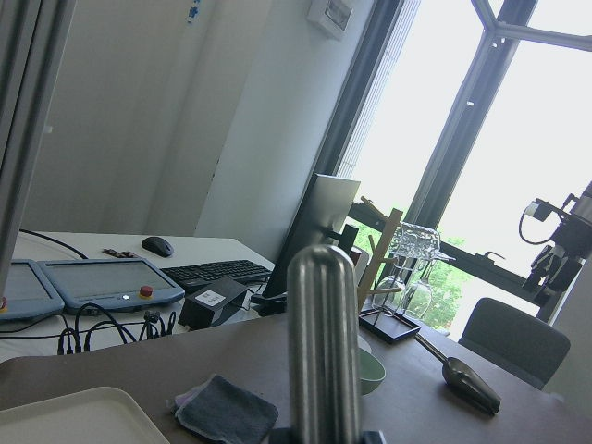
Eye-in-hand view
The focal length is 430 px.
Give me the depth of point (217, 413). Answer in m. Approximately 0.606 metres
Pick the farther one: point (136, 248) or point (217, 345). Point (136, 248)
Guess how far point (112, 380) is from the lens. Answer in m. Approximately 0.605 metres
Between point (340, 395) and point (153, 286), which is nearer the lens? Point (340, 395)
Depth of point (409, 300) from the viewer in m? Approximately 1.243 metres
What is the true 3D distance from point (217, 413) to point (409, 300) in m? Approximately 0.774 metres
